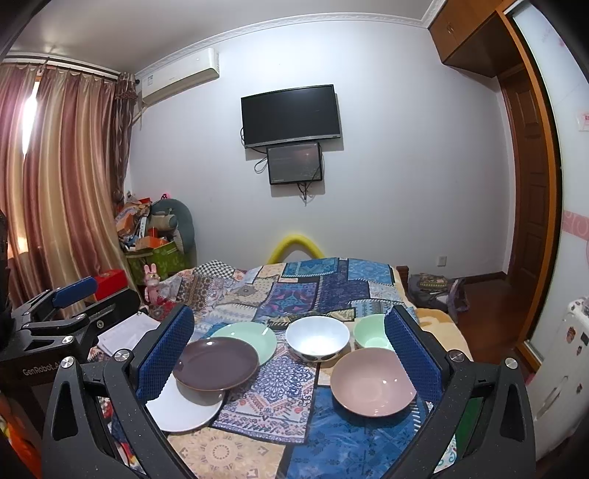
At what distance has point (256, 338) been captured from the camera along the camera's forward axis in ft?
1.841

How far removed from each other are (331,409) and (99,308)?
14.96 inches

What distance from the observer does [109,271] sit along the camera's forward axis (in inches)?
40.26

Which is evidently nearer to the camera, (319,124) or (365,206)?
(319,124)

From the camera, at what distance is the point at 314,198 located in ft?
5.583

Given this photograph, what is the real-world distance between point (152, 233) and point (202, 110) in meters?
1.144

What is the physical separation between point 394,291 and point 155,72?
2.616 m

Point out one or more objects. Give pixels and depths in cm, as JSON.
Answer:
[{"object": "pink bowl", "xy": [374, 387], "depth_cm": 34.9}, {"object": "white plate", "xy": [184, 409], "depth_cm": 32.5}, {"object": "mint plate", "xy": [254, 337], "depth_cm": 56.5}, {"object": "dark brown plate", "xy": [215, 365], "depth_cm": 44.3}, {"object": "white bowl", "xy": [317, 337], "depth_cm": 52.4}]

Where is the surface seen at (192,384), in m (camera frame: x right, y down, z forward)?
(-0.188, 0.274, 0.359)

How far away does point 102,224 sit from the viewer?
4.616 feet

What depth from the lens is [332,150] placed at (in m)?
1.582

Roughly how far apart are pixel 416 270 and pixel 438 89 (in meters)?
1.597

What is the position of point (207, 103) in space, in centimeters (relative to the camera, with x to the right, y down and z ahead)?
(-70.5, -123.8, 162.0)

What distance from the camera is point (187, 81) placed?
1.510 metres

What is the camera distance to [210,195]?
6.012 feet

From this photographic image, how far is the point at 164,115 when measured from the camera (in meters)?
1.703

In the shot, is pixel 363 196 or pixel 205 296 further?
pixel 363 196
